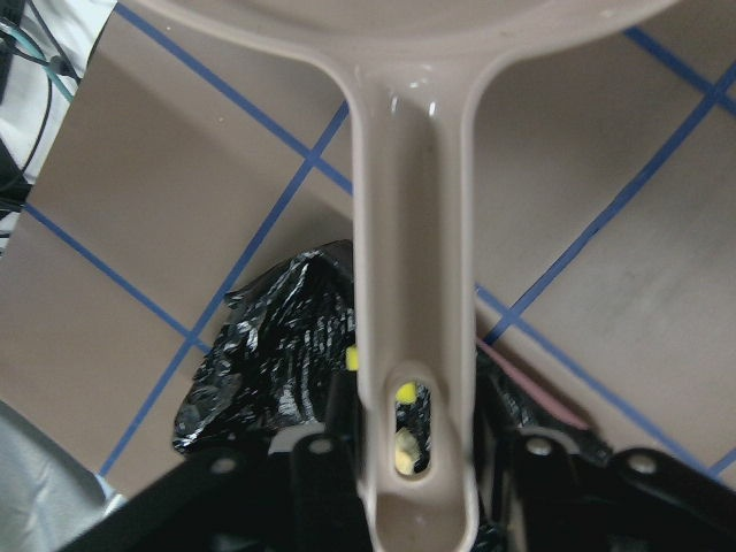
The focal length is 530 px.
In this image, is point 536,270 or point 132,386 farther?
point 132,386

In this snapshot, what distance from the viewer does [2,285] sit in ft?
1.980

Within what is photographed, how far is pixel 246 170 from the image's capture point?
0.517 metres

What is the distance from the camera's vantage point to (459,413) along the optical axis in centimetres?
14.0

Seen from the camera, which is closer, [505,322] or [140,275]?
[505,322]

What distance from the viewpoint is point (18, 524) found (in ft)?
3.483

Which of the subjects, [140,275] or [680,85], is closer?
[680,85]

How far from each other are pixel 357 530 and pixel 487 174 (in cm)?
42.3

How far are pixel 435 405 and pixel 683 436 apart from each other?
0.432 meters

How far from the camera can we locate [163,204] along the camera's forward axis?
54.3 centimetres

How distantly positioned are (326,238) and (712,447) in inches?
15.64

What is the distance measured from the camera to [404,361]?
149mm

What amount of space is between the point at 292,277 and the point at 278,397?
0.118m

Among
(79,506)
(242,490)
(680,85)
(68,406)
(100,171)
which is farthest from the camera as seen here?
(79,506)

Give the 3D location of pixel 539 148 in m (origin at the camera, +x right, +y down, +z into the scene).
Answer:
(0.144, -0.109, 0.460)

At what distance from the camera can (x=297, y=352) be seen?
512 millimetres

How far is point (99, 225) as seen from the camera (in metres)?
0.563

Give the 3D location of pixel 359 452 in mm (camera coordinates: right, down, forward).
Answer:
(-3, 42, 127)

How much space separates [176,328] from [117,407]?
0.410 ft

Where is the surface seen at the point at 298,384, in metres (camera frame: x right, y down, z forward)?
(-0.073, 0.107, 0.516)

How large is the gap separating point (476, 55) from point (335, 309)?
15.02 inches

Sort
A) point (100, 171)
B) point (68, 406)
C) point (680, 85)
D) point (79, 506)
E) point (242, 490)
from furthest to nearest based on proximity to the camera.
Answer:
point (79, 506), point (68, 406), point (100, 171), point (680, 85), point (242, 490)

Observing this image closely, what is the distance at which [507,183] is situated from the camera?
0.470 m
